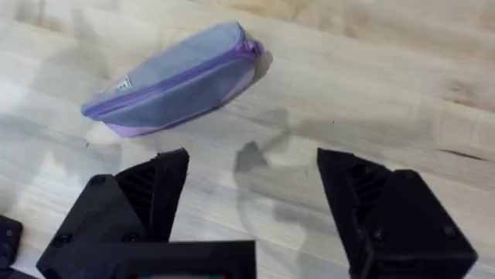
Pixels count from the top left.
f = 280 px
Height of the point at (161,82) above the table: 0.09 metres
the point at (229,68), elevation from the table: 0.08 metres
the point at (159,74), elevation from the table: 0.09 metres
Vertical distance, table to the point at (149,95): 0.09 metres
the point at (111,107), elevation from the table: 0.09 metres
